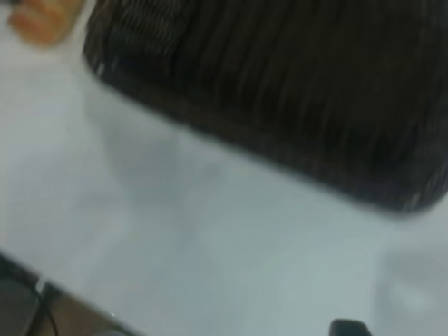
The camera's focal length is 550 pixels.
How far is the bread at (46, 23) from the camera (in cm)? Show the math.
True size ≈ 6.4 cm
Endpoints: (8, 23), (74, 23)
Size in pixels = 74 − 8 = 66 px
Depth = focal length × true size ÷ size in pixels = 550 × 6.4 ÷ 66 = 53.3 cm
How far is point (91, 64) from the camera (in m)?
0.517
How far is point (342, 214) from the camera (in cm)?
48.7
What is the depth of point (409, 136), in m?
0.459
